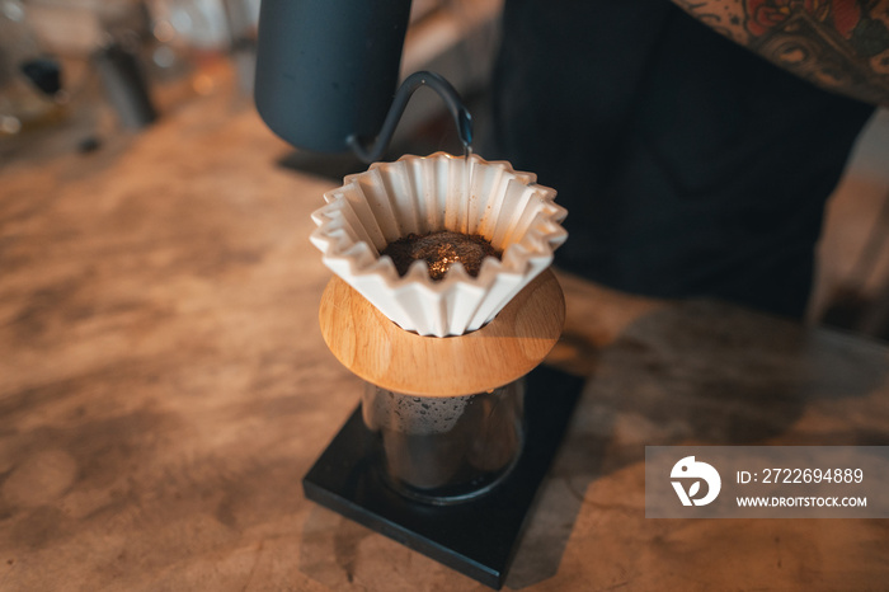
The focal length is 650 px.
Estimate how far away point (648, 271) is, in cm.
53.3
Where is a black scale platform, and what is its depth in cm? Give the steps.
Pixel: (455, 524)
Edge pixels: (310, 498), (551, 460)
Apparent span = sqrt((551 - 310)^2 + (498 - 460)^2) = 244 px
True span: about 14.2 cm
Distance = focal length * true span / apparent span = 650 * 14.2 / 244 = 37.8 cm
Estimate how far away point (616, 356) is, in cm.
48.1
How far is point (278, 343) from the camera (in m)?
0.490
